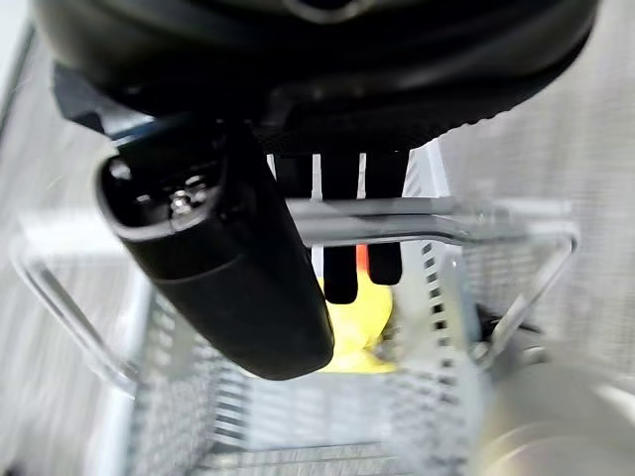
(1) The spot at pixel (564, 425) — depth (inches)? Answer in a sentence.
Solution: Measured from the camera, the spot at pixel (564, 425) is 7.6 in away.
(2) Of the spot at pixel (519, 136) and the spot at pixel (325, 240), which one is farther from the camera? Answer in a sentence.
Solution: Given the spot at pixel (325, 240) and the spot at pixel (519, 136), the farther one from the lens is the spot at pixel (519, 136).
(3) delta depth the spot at pixel (323, 213) vs the spot at pixel (361, 79) (inches)? Answer in a sentence.
Solution: Measured from the camera, the spot at pixel (323, 213) sits behind the spot at pixel (361, 79) by 2.4 in.
(4) Which is closer: the spot at pixel (153, 132), the spot at pixel (473, 146)? Answer in a sentence.
Solution: Of the spot at pixel (153, 132) and the spot at pixel (473, 146), nearest the camera position is the spot at pixel (153, 132).
(5) What's the length of the vector from the spot at pixel (325, 240) to the spot at pixel (473, 146) (inches)? Answer in a sentence.
Solution: The segment joining the spot at pixel (325, 240) and the spot at pixel (473, 146) has a length of 23.8 in.
(6) How far apart are the spot at pixel (519, 136) and the spot at pixel (564, 425) in real space, point to point (inches)? Answer in a sentence.
Solution: The distance from the spot at pixel (519, 136) to the spot at pixel (564, 425) is 20.9 in.
